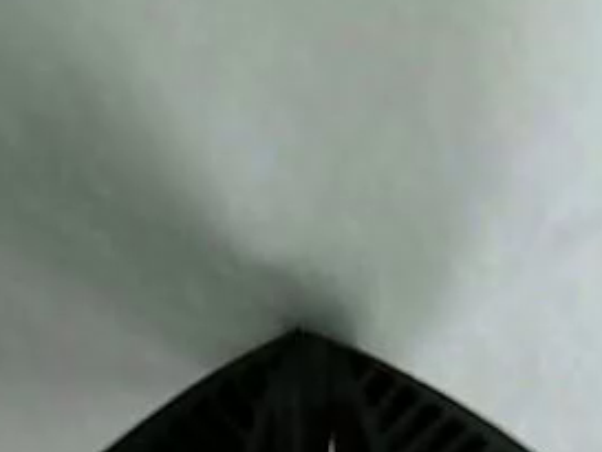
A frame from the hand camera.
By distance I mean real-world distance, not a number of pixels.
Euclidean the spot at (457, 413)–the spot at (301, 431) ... 21 mm.
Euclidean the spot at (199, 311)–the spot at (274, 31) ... 44 mm.
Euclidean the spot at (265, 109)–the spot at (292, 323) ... 34 mm.
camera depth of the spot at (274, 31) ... 121 mm.
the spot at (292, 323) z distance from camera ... 143 mm.
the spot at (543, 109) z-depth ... 126 mm.
